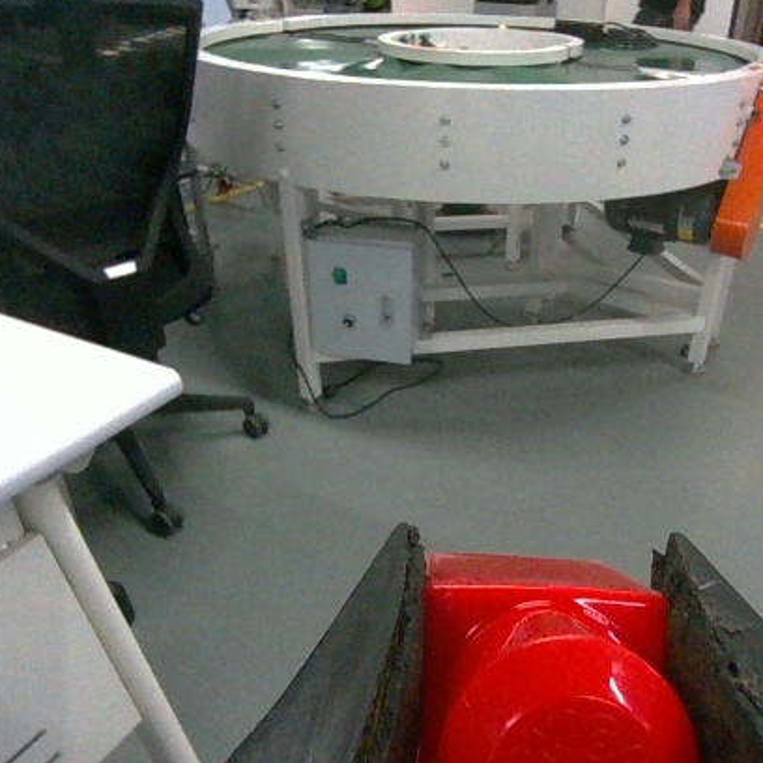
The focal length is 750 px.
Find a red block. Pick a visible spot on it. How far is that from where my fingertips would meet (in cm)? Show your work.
Where the fingertips would meet: pixel (528, 564), depth ≈ 10.1 cm
Red block: pixel (548, 694), depth ≈ 7.0 cm
Ahead = object depth − fingertip depth = 7.0 − 10.1 = -3.1 cm
Right of the fingertips ≈ -0.1 cm
Down from the fingertips ≈ 0.5 cm
Distance = √(ahead² + right² + down²) = √((-3.1)² + (-0.1)² + 0.5²) = 3.1 cm
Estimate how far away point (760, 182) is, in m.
1.825
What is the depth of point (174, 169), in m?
1.432
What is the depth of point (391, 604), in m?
0.081
